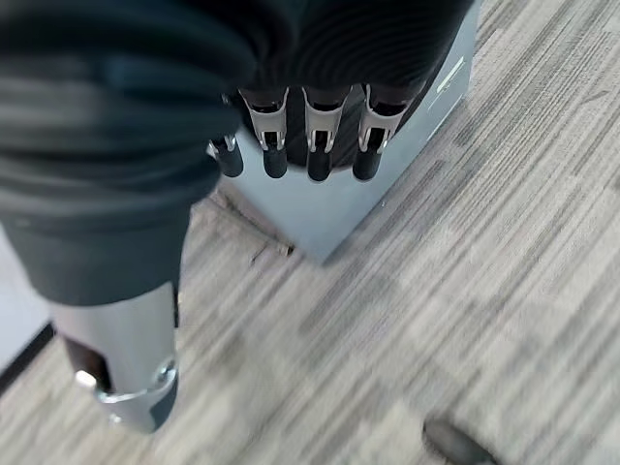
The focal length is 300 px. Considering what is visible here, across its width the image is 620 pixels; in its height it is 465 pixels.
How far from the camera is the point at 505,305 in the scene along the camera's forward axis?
1.913 feet

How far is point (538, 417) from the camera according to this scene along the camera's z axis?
0.502 m

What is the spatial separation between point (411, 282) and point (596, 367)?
1.044 feet

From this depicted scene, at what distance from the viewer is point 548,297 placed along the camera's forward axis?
56.0 centimetres

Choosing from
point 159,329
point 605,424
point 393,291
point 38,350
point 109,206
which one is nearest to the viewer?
point 109,206

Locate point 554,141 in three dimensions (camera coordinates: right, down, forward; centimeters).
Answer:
(56.7, -23.3, 66.9)

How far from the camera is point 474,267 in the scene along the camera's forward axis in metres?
0.634

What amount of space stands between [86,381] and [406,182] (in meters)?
0.796

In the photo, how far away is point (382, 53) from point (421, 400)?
62.6cm

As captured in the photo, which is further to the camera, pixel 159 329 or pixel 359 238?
pixel 359 238

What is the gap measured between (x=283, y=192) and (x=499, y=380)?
0.499 metres

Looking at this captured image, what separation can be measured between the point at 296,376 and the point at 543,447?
443mm

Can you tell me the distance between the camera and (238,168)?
0.174 metres

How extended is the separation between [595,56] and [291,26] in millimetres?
1027

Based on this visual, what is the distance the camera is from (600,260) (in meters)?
0.550

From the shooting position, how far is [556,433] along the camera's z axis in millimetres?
481

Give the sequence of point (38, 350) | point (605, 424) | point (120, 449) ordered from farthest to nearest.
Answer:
point (38, 350) > point (120, 449) > point (605, 424)

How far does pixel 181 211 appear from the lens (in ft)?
0.223

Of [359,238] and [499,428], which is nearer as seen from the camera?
[499,428]

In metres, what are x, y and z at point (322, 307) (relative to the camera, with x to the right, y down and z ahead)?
(0.064, 0.143, 0.731)

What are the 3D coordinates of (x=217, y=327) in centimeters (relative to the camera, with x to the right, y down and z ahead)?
(-21.0, 21.5, 82.4)

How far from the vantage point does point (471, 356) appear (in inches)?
22.47

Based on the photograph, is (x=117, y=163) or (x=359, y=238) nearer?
(x=117, y=163)
